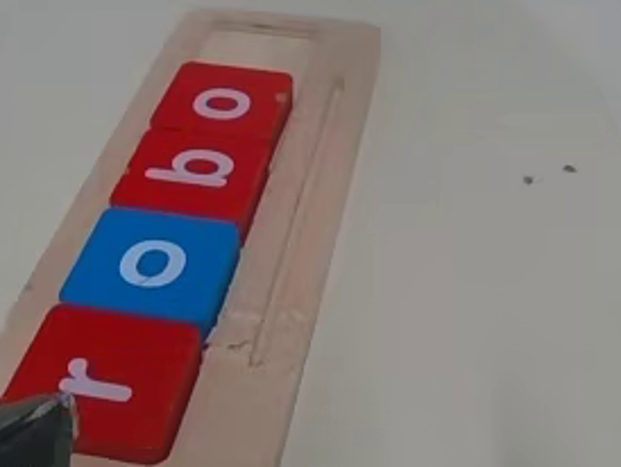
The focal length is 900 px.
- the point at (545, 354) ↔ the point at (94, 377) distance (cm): 10.5
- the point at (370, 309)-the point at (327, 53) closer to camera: point at (370, 309)
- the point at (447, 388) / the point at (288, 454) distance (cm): 4.1
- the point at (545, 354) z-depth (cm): 21.4
